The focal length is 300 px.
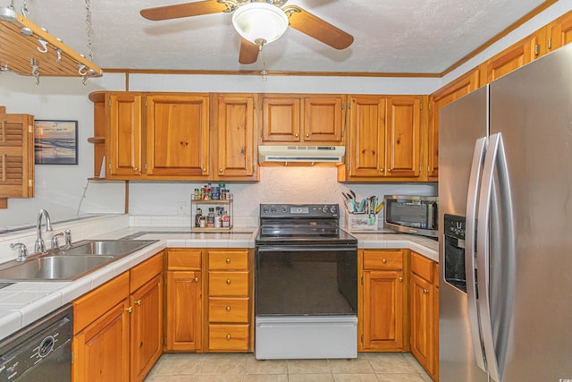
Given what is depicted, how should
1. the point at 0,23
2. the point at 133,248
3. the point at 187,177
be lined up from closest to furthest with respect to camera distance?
1. the point at 0,23
2. the point at 133,248
3. the point at 187,177

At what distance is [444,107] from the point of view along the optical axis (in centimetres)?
146

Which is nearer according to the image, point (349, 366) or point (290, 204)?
point (349, 366)

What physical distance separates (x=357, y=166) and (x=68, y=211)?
8.75 ft

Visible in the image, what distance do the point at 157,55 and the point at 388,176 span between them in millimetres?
2218

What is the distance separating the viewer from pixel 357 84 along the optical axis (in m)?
2.91

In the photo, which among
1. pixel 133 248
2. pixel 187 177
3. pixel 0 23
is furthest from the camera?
pixel 187 177

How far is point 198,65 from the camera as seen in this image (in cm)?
272

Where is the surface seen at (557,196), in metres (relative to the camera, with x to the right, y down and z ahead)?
(0.81, 0.02, 0.89)

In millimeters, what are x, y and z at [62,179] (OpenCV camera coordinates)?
(-2066, -107, 2775)

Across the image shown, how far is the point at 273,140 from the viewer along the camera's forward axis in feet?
8.52

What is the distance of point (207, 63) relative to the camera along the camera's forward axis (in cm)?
267

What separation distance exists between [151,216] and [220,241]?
1.02 meters

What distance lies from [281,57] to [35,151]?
2351 millimetres

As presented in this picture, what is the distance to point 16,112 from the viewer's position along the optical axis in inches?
106

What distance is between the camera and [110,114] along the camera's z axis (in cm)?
253

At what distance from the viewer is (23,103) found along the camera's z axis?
8.91 feet

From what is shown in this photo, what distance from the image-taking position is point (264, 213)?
9.09 feet

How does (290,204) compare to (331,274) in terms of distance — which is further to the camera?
(290,204)

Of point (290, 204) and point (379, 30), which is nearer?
point (379, 30)

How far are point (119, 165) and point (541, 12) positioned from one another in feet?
10.3

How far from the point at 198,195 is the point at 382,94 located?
1.96m

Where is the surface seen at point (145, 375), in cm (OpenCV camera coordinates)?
(-91, 119, 194)
